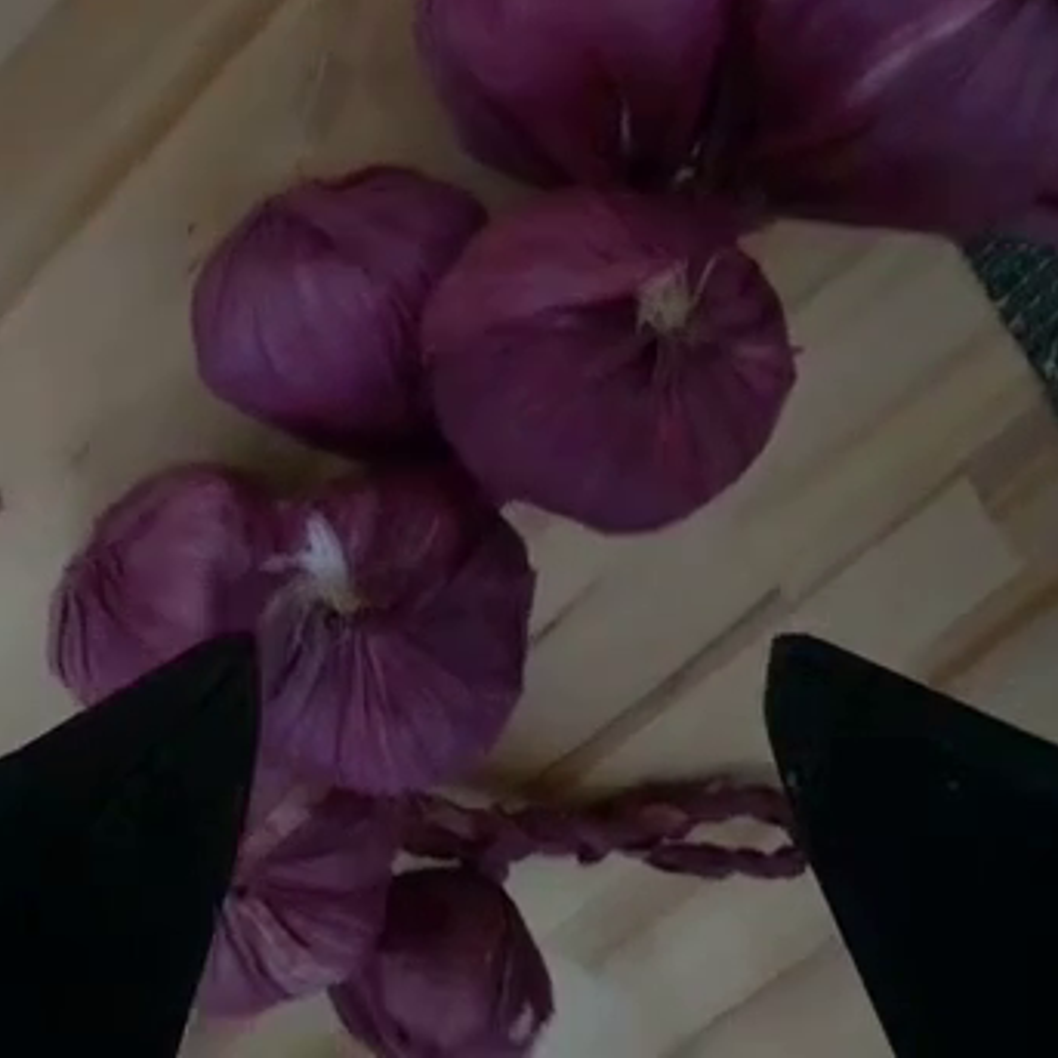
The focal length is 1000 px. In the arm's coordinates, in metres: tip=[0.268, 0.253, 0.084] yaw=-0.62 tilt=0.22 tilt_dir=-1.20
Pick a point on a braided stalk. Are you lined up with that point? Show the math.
Braided stalk: at (670, 825)
Going straight down, the gripper lands at: (461, 519)
Offset right in the image ≈ 0.069 m
Offset up in the image ≈ -0.128 m
Image right, in the arm's axes = (cos(yaw), sin(yaw)) = (cos(-0.62), sin(-0.62)) = (0.814, -0.581)
Image up, in the arm's axes = (-sin(yaw), cos(yaw)) = (0.581, 0.814)
Move = offset right × image right + offset up × image up = 0.069 × (0.814, -0.581) + (-0.128) × (0.581, 0.814) = (-0.018, -0.144) m
Target = tip + move = (0.268, 0.253) + (-0.018, -0.144) = (0.250, 0.109) m
Length of the move = √((-0.018)² + (-0.144)²) = 0.145 m
Lined up (within 0.02 m)? 0.145 ≥ 0.02, so no
